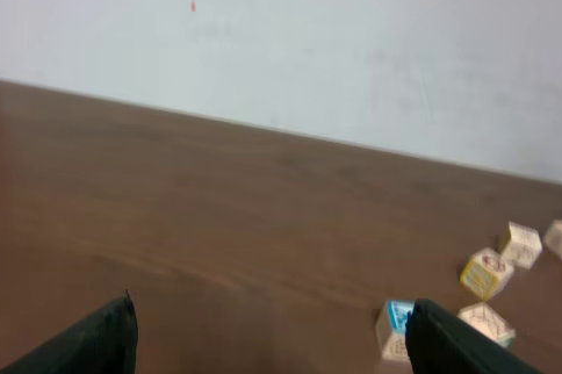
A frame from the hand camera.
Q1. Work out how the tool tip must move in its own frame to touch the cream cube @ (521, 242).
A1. In the end effector's own frame, reaching the cream cube @ (521, 242) takes a move of 10.2 inches to the right, 6.0 inches down and 10.0 inches forward.

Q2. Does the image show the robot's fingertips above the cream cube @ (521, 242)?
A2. No.

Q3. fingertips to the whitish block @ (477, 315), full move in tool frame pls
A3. The fingertips will meet the whitish block @ (477, 315) after a gripper-frame move of 6.3 inches to the right, 5.9 inches down and 5.8 inches forward.

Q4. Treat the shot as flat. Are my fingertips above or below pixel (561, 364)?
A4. In the shot, the fingertips are above pixel (561, 364).

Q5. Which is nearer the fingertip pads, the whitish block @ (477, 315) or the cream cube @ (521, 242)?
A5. Among the whitish block @ (477, 315) and the cream cube @ (521, 242), the end effector's fingertips are closer to the whitish block.

